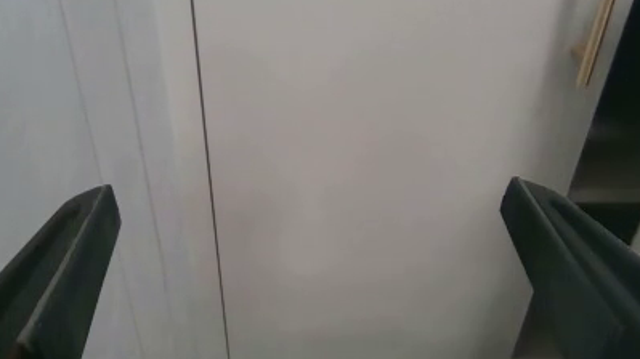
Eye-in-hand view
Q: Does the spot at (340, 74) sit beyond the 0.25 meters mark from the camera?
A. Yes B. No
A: A. Yes
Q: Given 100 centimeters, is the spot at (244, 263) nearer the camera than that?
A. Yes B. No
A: A. Yes
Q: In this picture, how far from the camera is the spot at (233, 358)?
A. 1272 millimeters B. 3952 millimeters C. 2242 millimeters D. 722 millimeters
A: D. 722 millimeters
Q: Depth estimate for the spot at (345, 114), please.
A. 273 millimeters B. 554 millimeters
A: B. 554 millimeters
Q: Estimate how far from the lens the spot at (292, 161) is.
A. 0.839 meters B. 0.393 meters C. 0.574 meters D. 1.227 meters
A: C. 0.574 meters
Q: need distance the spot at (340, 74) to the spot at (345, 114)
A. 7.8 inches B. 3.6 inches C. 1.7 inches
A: C. 1.7 inches
